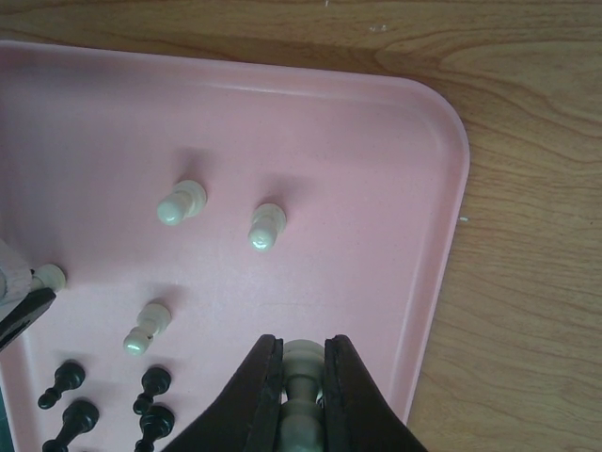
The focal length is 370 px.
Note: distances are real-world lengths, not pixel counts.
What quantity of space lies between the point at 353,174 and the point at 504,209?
0.071 m

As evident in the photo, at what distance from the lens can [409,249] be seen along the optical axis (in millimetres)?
171

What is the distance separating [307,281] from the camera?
181 millimetres

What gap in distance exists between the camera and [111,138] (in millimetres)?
165

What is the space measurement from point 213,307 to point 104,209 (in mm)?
71

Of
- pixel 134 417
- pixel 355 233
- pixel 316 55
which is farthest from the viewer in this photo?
pixel 134 417

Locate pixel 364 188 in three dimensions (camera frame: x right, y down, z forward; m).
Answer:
(0.028, -0.016, 0.164)

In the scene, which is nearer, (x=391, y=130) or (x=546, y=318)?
(x=391, y=130)

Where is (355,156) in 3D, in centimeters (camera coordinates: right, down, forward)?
(2.3, -3.0, 16.0)

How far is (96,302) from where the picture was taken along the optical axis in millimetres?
193

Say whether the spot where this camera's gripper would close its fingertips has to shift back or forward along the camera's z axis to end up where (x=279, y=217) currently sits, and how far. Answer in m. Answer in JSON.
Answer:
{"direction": "forward", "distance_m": 0.069}

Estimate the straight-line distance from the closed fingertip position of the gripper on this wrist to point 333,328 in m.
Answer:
0.096

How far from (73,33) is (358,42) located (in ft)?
0.394

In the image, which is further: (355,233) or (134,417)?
(134,417)

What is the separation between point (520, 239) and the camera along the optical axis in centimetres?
16.9

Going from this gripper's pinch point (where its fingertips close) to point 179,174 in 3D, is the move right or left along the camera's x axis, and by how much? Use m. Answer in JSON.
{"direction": "left", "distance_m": 0.057}

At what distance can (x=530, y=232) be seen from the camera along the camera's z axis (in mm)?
168

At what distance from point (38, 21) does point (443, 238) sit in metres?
0.196

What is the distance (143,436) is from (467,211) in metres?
0.208

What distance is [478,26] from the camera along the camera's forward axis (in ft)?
0.469

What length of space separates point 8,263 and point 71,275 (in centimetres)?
2.7

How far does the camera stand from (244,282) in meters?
0.183

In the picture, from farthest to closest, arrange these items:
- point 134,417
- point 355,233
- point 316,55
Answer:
point 134,417
point 355,233
point 316,55

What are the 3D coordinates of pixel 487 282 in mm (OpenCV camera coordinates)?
(90, 27, 177)

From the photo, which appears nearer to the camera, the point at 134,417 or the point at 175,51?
the point at 175,51

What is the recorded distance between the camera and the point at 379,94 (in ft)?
0.485

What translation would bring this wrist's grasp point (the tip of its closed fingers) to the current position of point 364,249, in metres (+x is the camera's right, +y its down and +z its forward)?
(0.028, -0.023, 0.078)
